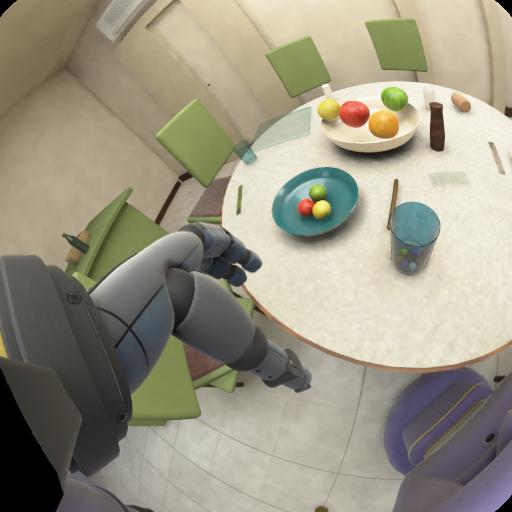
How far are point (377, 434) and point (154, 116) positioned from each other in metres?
3.833

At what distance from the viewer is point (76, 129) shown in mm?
1749

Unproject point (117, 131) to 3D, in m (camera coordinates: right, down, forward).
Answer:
(-2.081, -1.870, 2.304)

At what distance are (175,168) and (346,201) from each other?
3.384 metres

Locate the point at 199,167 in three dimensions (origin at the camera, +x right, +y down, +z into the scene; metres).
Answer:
(-0.326, -0.511, 1.118)

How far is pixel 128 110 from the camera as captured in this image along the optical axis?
2.149 meters

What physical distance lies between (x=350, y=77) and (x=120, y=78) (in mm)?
2782

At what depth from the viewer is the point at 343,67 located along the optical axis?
1339 mm

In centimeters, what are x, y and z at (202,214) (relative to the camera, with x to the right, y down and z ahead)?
(-37.9, -29.4, 144.4)

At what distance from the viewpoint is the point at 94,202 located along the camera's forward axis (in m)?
2.137

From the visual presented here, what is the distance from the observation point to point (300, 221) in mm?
589

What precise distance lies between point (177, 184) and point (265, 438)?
3626 millimetres

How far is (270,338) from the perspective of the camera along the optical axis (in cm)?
125.9

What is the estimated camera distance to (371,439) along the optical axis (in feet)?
2.155

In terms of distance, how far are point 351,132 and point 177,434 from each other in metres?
2.200

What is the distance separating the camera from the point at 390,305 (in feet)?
1.212

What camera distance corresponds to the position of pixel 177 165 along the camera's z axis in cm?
312.1

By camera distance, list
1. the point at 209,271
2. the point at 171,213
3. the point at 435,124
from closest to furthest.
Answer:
the point at 209,271 < the point at 435,124 < the point at 171,213

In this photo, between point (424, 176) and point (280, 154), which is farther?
point (280, 154)

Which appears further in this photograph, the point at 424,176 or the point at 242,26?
the point at 242,26

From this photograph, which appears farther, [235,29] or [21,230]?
[21,230]

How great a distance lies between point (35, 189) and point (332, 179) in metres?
2.995

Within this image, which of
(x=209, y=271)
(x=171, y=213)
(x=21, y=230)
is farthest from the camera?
(x=171, y=213)
